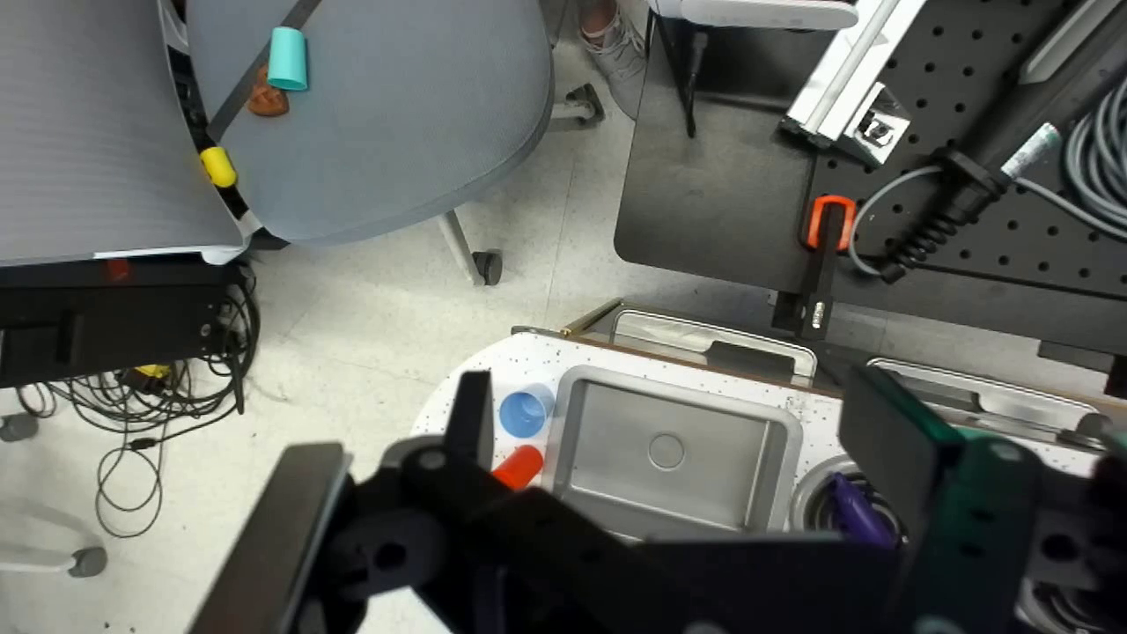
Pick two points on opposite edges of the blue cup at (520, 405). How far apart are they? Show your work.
Physical span ≈ 4.6 cm
Opposite edges: (506, 396), (544, 422)
Span in pixels = √((544 − 506)² + (422 − 396)²) = 46 px
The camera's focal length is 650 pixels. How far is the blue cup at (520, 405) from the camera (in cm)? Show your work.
Distance = focal length × physical span ÷ span in pixels = 650 × 4.6 ÷ 46 = 65.0 cm
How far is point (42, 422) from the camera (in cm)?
158.7
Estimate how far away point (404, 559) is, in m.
0.104
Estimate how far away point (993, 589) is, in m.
0.074
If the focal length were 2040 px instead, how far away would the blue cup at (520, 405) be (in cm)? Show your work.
Distance = focal length × physical span ÷ span in pixels = 2040 × 4.6 ÷ 46 = 204.0 cm
